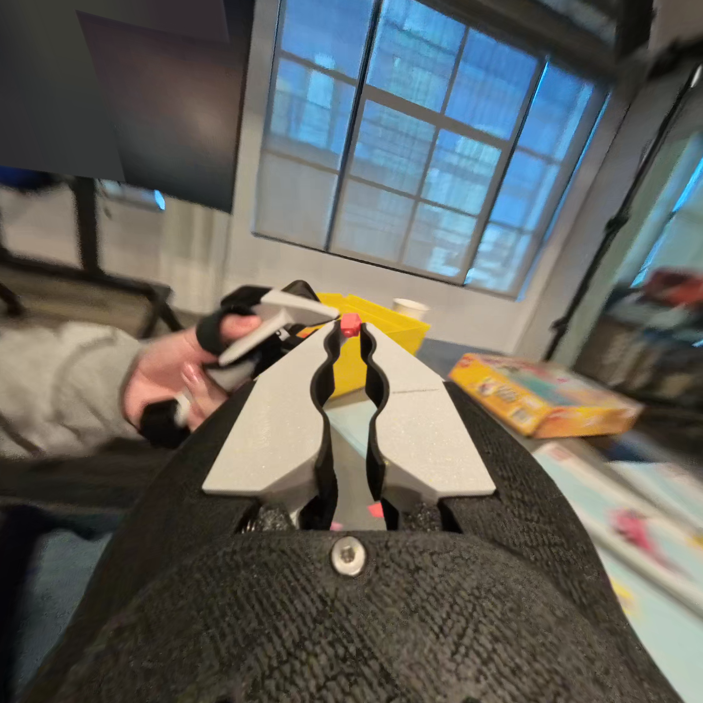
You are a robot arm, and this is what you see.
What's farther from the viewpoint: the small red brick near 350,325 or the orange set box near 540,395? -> the orange set box
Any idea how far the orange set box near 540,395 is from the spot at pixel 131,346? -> about 1.7 ft
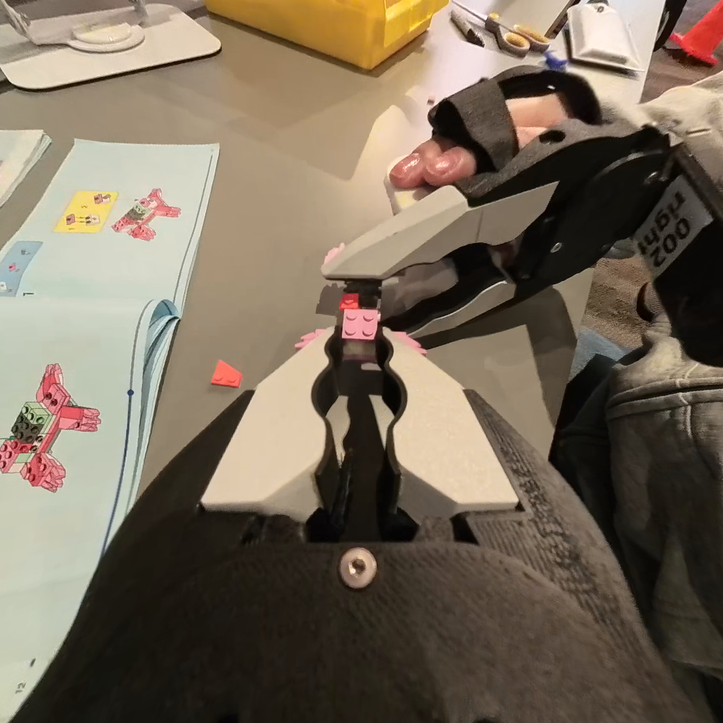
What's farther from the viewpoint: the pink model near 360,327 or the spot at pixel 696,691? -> the spot at pixel 696,691
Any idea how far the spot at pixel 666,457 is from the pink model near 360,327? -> about 0.6 ft
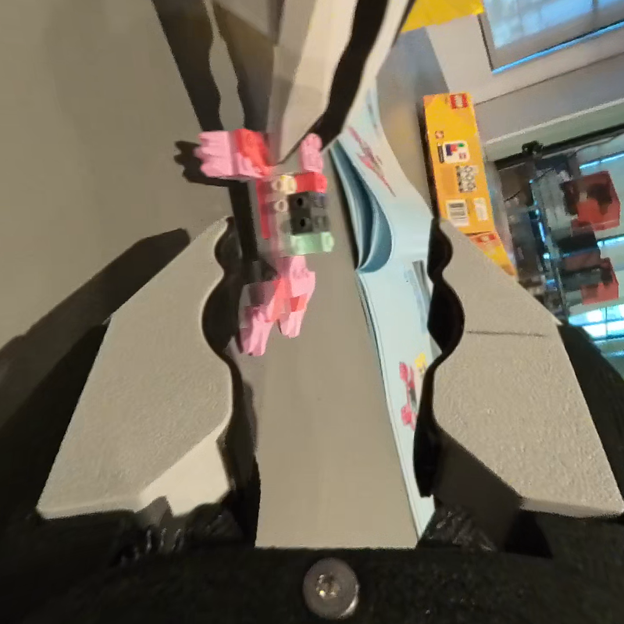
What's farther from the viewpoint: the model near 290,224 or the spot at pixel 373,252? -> the spot at pixel 373,252
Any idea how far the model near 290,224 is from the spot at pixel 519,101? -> about 12.6 ft
